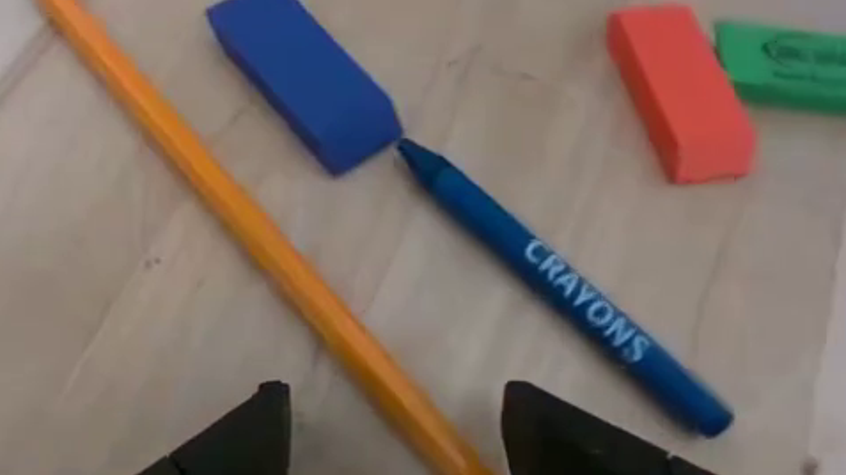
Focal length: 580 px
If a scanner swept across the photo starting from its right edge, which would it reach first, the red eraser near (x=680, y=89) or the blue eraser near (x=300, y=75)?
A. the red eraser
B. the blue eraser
A
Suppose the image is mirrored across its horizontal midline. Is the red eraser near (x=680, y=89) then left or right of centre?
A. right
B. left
A
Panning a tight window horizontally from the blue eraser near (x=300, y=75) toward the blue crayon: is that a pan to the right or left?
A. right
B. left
A
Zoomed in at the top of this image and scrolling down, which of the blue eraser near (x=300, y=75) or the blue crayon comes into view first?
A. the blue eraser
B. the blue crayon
A
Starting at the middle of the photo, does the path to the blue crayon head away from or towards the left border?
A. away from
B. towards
A
